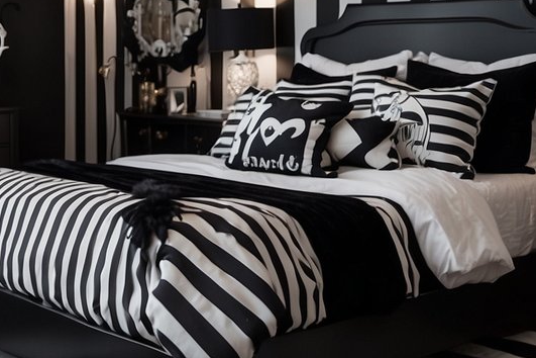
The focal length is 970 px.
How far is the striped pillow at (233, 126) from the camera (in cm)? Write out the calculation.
Opposite edges: (258, 89), (212, 157)
True size ≈ 38.5 cm
Size in the image = sqrt((258 - 212)^2 + (157 - 89)^2) = 82 px
Distance = focal length * true size / size in the image = 970 * 38.5 / 82 = 455.4 cm
